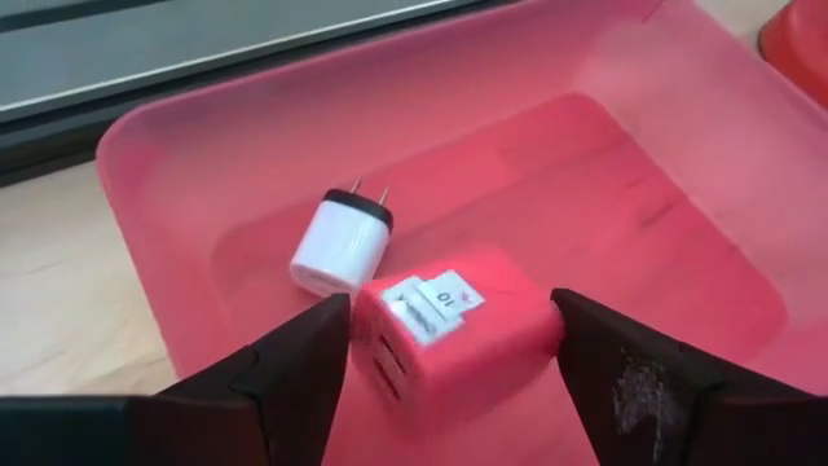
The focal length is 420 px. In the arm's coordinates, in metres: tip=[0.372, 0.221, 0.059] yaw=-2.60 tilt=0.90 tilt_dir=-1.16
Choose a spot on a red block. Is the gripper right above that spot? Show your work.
Red block: at (452, 329)
Spot straight below the gripper: (455, 310)
Error right in the picture: about -0.006 m
Error up in the picture: about -0.013 m
Picture right, in the arm's axes = (cos(yaw), sin(yaw)) = (cos(-2.60), sin(-2.60)) = (-0.857, -0.516)
Picture up, in the arm's axes = (-sin(yaw), cos(yaw)) = (0.516, -0.857)
Move = error right * picture right + error up * picture up = -0.006 * (-0.857, -0.516) + (-0.013) * (0.516, -0.857) = (-0.002, 0.014) m
Goal = tip + move = (0.372, 0.221) + (-0.002, 0.014) = (0.370, 0.235) m
Length of the move = sqrt((-0.002)^2 + 0.014^2) = 0.014 m
Lined up (within 0.02 m)? 0.014 < 0.02, so yes
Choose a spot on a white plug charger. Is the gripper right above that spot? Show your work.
White plug charger: at (339, 244)
Spot straight below the gripper: (455, 310)
Error right in the picture: about -0.033 m
Error up in the picture: about 0.034 m
Picture right, in the arm's axes = (cos(yaw), sin(yaw)) = (cos(-2.60), sin(-2.60)) = (-0.857, -0.516)
Picture up, in the arm's axes = (-sin(yaw), cos(yaw)) = (0.516, -0.857)
Move = error right * picture right + error up * picture up = -0.033 * (-0.857, -0.516) + 0.034 * (0.516, -0.857) = (0.046, -0.012) m
Goal = tip + move = (0.372, 0.221) + (0.046, -0.012) = (0.418, 0.209) m
Length of the move = sqrt(0.046^2 + (-0.012)^2) = 0.048 m
Lined up (within 0.02 m)? 0.048 >= 0.02, so no
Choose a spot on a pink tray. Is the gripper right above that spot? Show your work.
Pink tray: at (673, 206)
Spot straight below the gripper: (455, 310)
Error right in the picture: about 0.144 m
Error up in the picture: about 0.093 m
Picture right, in the arm's axes = (cos(yaw), sin(yaw)) = (cos(-2.60), sin(-2.60)) = (-0.857, -0.516)
Picture up, in the arm's axes = (-sin(yaw), cos(yaw)) = (0.516, -0.857)
Move = error right * picture right + error up * picture up = 0.144 * (-0.857, -0.516) + 0.093 * (0.516, -0.857) = (-0.075, -0.154) m
Goal = tip + move = (0.372, 0.221) + (-0.075, -0.154) = (0.297, 0.067) m
Length of the move = sqrt((-0.075)^2 + (-0.154)^2) = 0.171 m
Lined up (within 0.02 m)? 0.171 >= 0.02, so no
